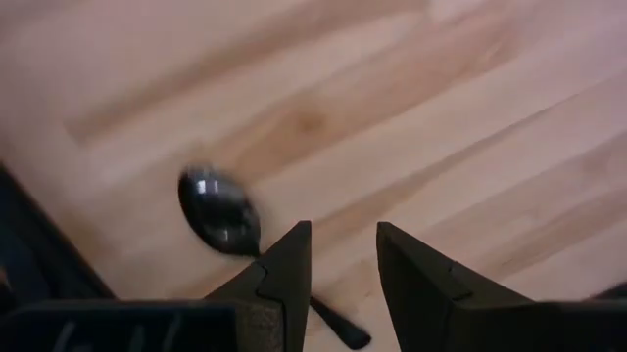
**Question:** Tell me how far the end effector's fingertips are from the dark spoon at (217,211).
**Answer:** 13 cm.

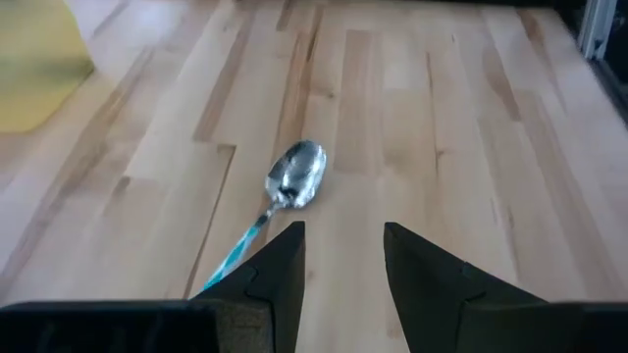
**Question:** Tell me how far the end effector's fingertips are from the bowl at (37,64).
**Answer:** 33 cm.

